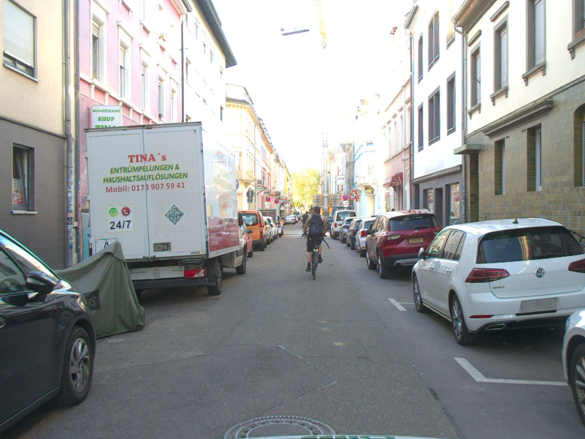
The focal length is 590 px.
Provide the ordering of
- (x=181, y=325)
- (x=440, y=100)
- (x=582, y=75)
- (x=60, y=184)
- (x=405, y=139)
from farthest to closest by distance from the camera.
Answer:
1. (x=405, y=139)
2. (x=440, y=100)
3. (x=60, y=184)
4. (x=582, y=75)
5. (x=181, y=325)

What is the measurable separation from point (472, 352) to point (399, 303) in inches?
149

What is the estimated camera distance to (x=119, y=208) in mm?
10931

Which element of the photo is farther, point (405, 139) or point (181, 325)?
point (405, 139)

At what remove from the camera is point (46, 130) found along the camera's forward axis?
46.3 ft

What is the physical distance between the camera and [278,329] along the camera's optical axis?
8.17 m

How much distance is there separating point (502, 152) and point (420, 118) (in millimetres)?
12677

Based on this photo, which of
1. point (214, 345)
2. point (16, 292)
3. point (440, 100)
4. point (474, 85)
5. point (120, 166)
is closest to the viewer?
point (16, 292)

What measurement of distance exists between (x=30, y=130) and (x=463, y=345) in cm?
1046

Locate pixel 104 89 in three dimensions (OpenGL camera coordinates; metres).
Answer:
(-5.56, 3.68, -17.73)

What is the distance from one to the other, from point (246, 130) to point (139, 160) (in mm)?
50371

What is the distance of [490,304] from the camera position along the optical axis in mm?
6809

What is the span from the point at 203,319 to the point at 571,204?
844cm

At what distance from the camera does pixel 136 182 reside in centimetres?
1092

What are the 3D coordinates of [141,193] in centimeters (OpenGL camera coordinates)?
(-275, 45, -1089)

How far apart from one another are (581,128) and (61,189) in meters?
12.3

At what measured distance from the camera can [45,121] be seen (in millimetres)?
14083

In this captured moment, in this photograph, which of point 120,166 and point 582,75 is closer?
point 120,166

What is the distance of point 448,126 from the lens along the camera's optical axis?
2391 centimetres

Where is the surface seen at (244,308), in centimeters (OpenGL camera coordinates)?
(-82, -146, -1024)

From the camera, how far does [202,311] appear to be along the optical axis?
1010 centimetres

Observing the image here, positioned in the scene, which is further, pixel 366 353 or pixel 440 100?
pixel 440 100

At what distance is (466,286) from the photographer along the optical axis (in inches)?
281
